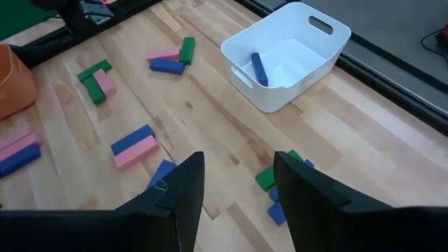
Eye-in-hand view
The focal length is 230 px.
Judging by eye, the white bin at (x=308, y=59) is 45.7cm from the camera.
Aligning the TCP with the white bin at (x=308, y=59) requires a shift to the right.
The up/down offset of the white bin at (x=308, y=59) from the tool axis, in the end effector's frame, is 1.7cm up.
